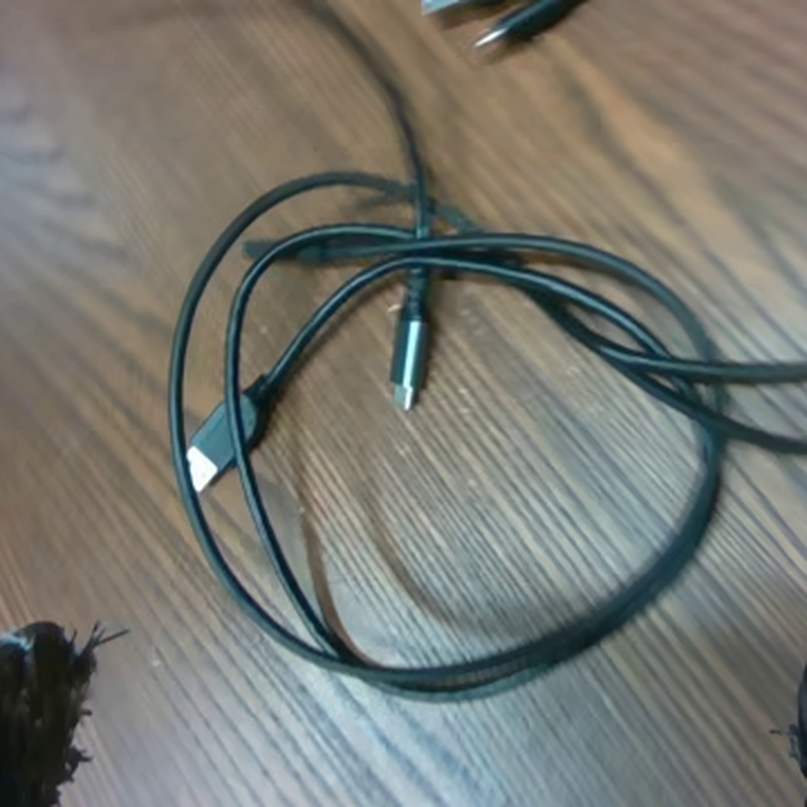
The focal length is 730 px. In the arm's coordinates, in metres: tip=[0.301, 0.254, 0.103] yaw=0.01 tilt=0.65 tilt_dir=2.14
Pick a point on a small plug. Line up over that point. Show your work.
Small plug: pixel (211, 449)
Going straight down, the gripper lands at: (607, 569)
Gap right in the image ≈ -0.135 m
Gap up in the image ≈ 0.035 m
Image right, in the arm's axes = (cos(yaw), sin(yaw)) = (cos(0.01), sin(0.01)) = (1.000, 0.010)
Image up, in the arm's axes = (-sin(yaw), cos(yaw)) = (-0.010, 1.000)
Move = gap right × image right + gap up × image up = -0.135 × (1.000, 0.010) + 0.035 × (-0.010, 1.000) = (-0.135, 0.034) m
Target = tip + move = (0.301, 0.254) + (-0.135, 0.034) = (0.166, 0.288) m
Length of the move = √((-0.135)² + 0.034²) = 0.139 m
Lined up already (within 0.02 m)? 0.139 ≥ 0.02, so no
